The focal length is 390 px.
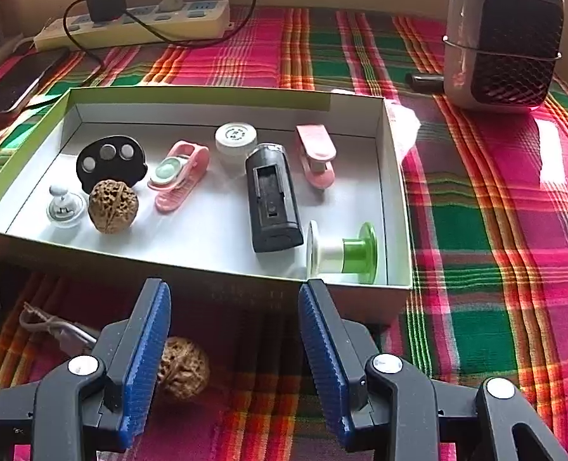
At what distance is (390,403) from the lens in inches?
2.90

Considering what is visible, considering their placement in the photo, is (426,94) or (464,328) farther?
(426,94)

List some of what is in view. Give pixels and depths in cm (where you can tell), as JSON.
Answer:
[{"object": "walnut", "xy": [113, 206], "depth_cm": 19.7}, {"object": "green-and-white spool", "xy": [345, 252], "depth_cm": 18.0}, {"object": "coiled pale cable", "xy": [56, 328]}, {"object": "shallow open box", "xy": [132, 268], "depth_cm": 16.8}, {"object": "small grey heater", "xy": [503, 47], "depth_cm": 25.0}]

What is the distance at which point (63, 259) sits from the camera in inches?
6.83

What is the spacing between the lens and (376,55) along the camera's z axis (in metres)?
0.375

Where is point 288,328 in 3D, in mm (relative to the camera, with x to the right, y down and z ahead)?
(3, 47, 183)

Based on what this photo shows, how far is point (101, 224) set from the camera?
0.197 meters

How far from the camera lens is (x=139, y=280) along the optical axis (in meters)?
0.177

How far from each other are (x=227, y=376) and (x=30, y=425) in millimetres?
111

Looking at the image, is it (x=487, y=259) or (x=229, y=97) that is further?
(x=229, y=97)

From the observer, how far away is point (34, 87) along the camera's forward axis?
1.040 feet

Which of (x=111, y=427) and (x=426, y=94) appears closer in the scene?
(x=111, y=427)

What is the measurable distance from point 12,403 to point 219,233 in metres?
0.160

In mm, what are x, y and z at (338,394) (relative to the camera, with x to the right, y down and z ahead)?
(12, 35, 78)

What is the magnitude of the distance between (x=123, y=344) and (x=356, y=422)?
56mm

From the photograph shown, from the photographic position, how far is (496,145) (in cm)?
27.9

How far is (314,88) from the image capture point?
31.8 cm

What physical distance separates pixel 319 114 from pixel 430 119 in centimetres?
10.6
